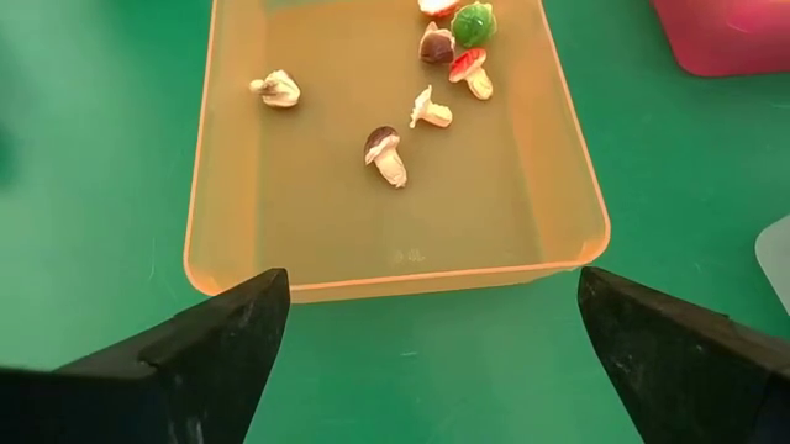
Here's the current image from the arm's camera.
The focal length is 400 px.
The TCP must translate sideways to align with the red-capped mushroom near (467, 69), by 3.9 centimetres right.
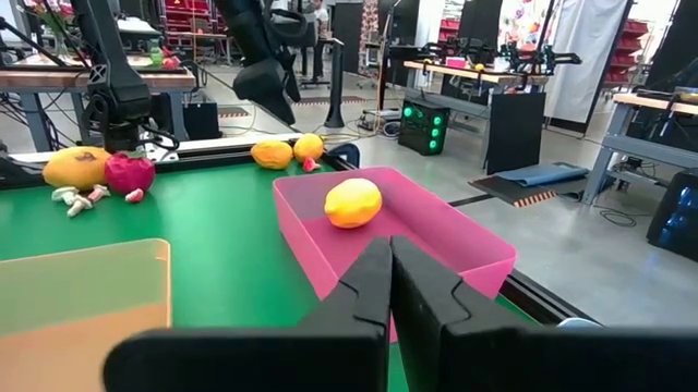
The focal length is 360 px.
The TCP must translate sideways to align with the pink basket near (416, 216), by 8.1 centimetres right.
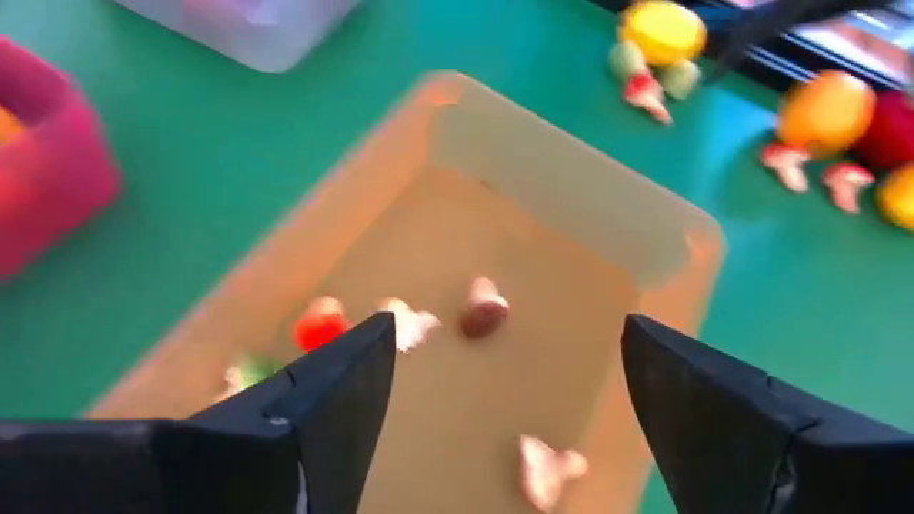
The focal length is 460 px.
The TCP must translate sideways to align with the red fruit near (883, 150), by 32.8 centimetres right.
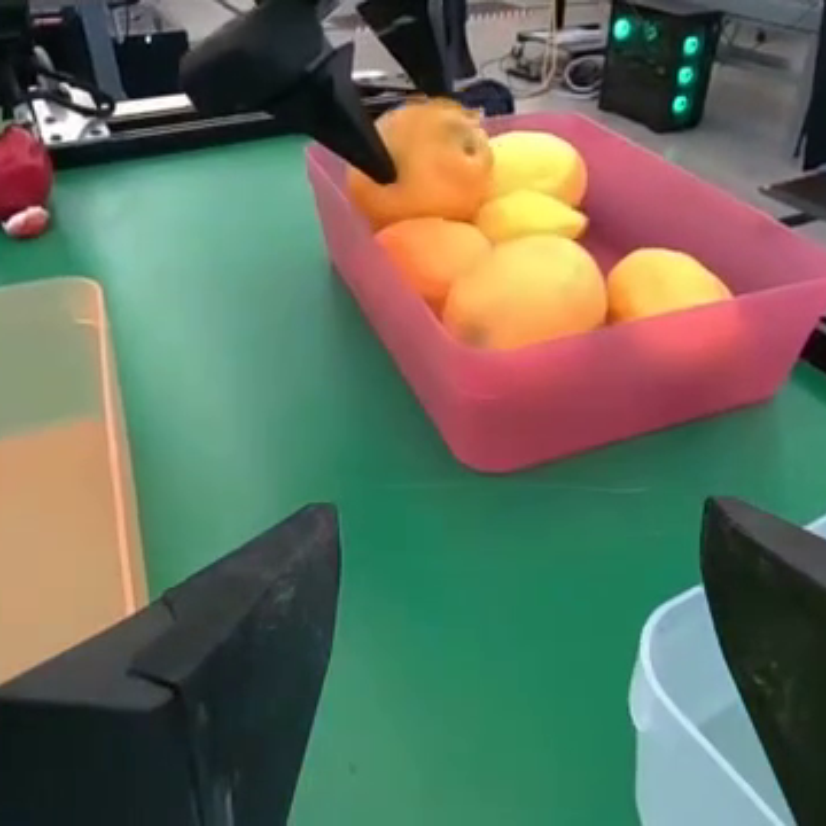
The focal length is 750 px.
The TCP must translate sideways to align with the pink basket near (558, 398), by 3.5 centimetres right.
